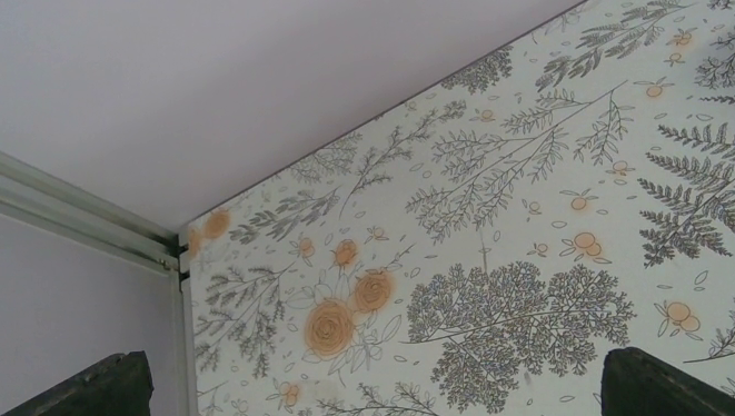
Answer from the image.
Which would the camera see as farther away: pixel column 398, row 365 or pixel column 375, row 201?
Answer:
Pixel column 375, row 201
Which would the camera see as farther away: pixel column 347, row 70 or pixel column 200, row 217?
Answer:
Pixel column 200, row 217
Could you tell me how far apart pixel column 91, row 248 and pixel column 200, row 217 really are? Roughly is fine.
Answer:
About 9 cm
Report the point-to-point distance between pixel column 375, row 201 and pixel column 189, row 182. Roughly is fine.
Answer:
About 18 cm
